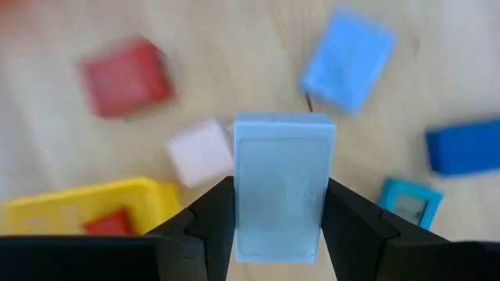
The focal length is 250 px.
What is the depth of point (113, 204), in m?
0.22
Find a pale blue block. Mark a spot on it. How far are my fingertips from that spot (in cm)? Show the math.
Where the fingertips would meet: at (275, 187), depth: about 11.0 cm
Pale blue block: at (283, 140), depth: about 8.4 cm
Forward = object depth - fingertip depth = 8.4 - 11.0 = -2.6 cm
Right of the fingertips: about 0.0 cm
Down from the fingertips: about -2.0 cm
Distance = sqrt(forward^2 + right^2 + down^2) = sqrt((-2.6)^2 + 0.0^2 + (-2.0)^2) = 3.3 cm
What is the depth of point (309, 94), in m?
0.20
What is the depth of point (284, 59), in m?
0.21
